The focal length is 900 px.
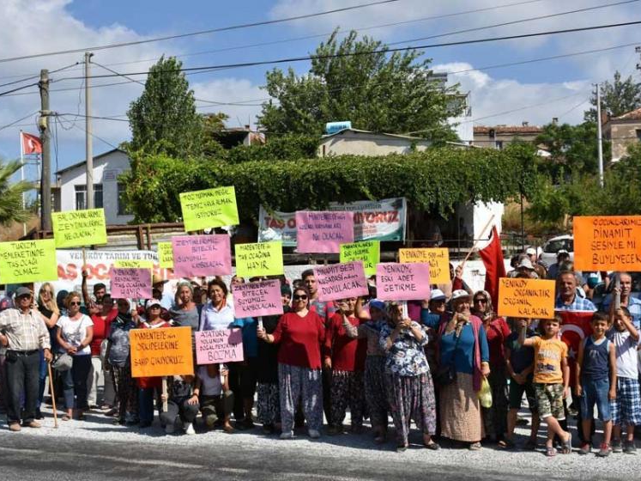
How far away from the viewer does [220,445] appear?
935cm

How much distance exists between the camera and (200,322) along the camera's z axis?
33.6 feet

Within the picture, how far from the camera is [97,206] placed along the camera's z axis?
4579 centimetres

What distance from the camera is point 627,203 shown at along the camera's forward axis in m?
38.4

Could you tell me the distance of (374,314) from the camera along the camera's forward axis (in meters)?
9.63

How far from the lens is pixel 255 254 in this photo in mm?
10397

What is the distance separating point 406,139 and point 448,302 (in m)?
26.8

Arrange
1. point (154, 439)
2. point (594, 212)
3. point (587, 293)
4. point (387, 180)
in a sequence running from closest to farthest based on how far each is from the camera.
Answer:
point (154, 439)
point (587, 293)
point (387, 180)
point (594, 212)

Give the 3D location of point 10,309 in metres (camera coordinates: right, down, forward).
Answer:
(-3.61, 0.80, 10.46)

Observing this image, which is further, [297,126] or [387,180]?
[297,126]

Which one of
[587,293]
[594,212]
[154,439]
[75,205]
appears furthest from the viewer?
[75,205]

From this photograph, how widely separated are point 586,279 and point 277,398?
19.0ft

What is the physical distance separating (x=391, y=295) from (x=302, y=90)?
46333 millimetres

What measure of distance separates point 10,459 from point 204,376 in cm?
226

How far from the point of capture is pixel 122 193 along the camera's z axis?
3039cm

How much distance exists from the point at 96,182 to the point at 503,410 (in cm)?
3887

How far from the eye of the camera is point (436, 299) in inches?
383

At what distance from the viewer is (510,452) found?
886cm

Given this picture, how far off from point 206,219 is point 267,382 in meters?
3.05

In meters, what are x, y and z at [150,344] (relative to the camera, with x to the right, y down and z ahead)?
(-1.88, 1.14, 9.96)

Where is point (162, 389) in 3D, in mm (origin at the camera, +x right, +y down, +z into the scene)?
(-1754, 1654, 10000)

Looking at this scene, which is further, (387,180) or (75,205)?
(75,205)

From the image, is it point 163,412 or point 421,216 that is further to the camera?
point 421,216
